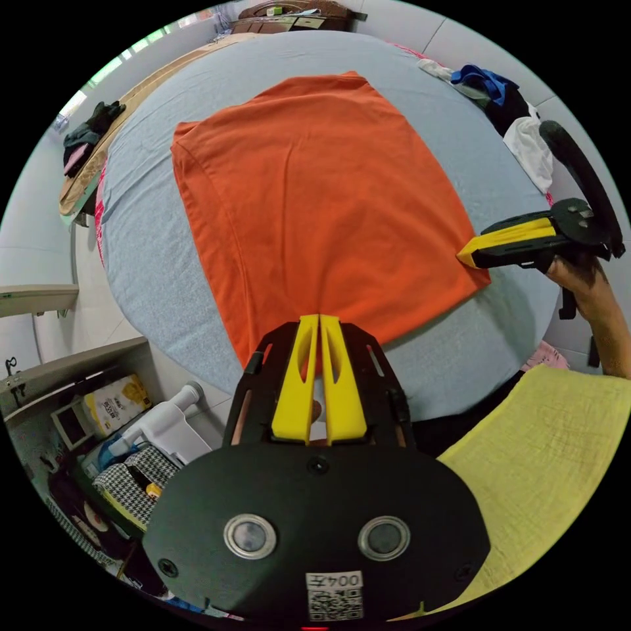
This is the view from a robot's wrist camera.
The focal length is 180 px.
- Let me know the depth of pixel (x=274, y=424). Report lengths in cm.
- 6.2cm
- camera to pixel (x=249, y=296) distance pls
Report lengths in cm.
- 18.6cm
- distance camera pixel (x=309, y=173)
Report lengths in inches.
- 7.4in
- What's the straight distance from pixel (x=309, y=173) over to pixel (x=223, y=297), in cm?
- 18.7cm
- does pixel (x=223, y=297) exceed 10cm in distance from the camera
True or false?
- true
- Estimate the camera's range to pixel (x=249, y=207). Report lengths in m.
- 0.184m
